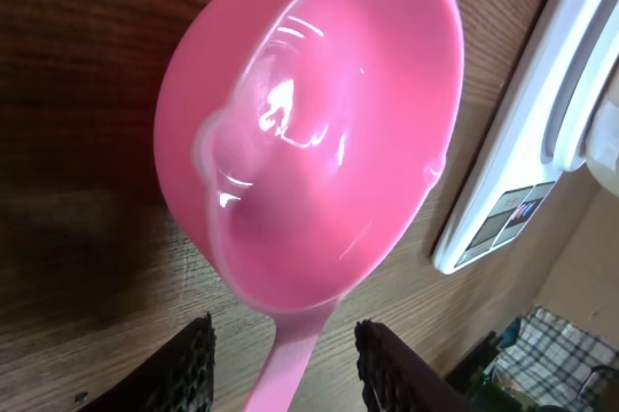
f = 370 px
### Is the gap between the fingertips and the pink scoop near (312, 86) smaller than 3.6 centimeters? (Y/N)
N.

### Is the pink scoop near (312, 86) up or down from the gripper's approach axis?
Up.

